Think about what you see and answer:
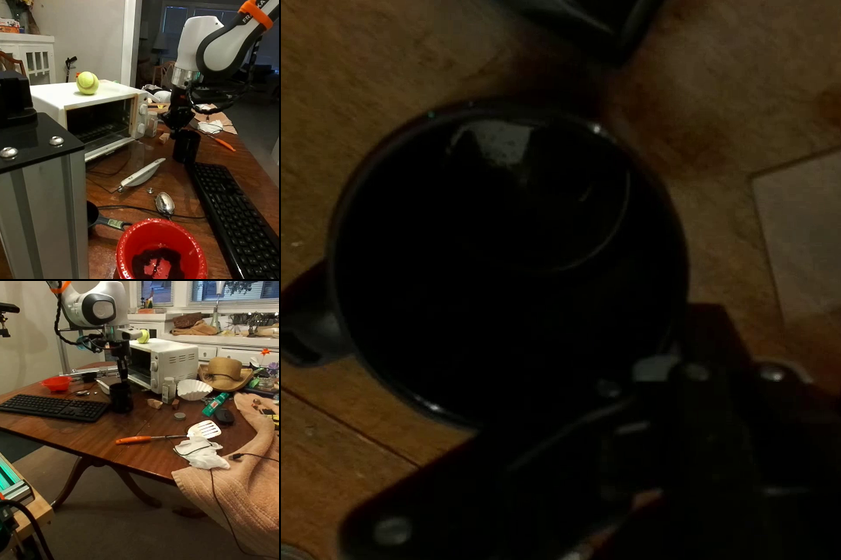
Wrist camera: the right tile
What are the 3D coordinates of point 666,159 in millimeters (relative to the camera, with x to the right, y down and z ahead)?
(38, -44, 229)

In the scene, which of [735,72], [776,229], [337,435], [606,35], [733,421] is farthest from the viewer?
[337,435]

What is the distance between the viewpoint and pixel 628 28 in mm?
193

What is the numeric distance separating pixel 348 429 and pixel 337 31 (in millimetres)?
162

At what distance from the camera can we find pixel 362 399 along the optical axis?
0.892 feet

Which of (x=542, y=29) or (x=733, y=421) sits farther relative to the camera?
(x=542, y=29)

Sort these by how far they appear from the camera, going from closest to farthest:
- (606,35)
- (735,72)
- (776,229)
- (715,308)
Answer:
(715,308) < (606,35) < (735,72) < (776,229)

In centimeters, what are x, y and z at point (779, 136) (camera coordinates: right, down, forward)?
(7.8, -5.1, 22.6)

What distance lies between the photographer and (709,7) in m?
0.209

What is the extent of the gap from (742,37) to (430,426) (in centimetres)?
19.7

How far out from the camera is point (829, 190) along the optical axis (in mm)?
233

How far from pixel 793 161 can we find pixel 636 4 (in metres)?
0.083

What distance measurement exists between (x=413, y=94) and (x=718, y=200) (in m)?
0.115

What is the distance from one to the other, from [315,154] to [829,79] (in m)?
0.182

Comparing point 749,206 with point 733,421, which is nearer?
point 733,421

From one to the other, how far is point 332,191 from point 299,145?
0.019 m

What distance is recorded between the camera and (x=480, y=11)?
8.26 inches

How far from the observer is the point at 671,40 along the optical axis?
8.38 inches

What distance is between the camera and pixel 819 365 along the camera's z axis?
0.263 metres

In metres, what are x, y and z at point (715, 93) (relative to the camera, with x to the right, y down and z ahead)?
(0.054, -0.065, 0.220)

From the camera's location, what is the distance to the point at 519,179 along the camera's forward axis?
0.738ft

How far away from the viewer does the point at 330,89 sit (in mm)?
221

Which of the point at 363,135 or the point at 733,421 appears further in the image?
the point at 363,135
